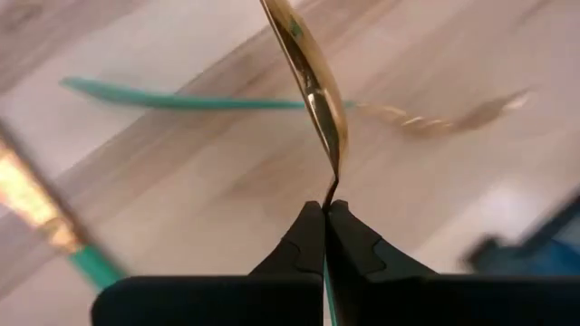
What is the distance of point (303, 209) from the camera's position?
0.323ft

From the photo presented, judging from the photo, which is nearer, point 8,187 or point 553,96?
point 8,187

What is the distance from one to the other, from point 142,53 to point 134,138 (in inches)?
1.37

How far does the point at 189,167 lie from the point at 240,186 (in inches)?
0.95

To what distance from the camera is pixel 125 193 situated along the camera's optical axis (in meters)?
0.126

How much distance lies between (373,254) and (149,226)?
10.4cm

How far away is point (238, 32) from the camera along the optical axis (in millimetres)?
127

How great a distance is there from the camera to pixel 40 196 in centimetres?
11.9

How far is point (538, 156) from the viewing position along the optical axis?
176 millimetres

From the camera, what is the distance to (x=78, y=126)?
118mm

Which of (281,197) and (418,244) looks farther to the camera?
(418,244)

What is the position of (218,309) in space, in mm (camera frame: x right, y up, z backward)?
(-9, -17, -35)

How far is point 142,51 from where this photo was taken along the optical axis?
119 millimetres

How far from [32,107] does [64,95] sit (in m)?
0.012

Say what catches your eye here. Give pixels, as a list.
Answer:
- gold spoon [312, 81]

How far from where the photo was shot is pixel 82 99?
11.7 cm

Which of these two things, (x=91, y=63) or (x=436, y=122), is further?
(x=436, y=122)

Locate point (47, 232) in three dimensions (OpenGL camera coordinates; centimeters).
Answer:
(-10.3, -2.8, -12.2)
